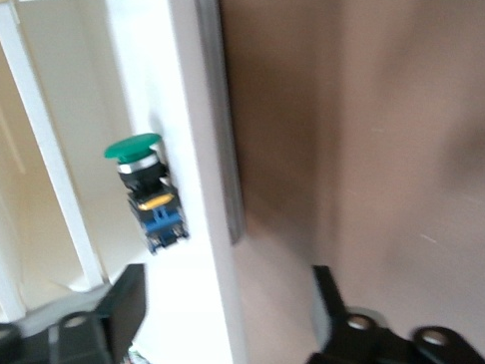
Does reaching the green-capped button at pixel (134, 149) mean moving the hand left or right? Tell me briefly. From what I can see, left.
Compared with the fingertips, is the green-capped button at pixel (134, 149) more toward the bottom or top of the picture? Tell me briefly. The green-capped button at pixel (134, 149) is closer to the top edge than the fingertips.
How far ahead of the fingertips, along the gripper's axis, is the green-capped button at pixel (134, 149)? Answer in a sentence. It's 10.7 centimeters.
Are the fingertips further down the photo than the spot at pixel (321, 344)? No.
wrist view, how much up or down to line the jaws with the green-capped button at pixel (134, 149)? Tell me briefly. Just 5.3 centimeters up.
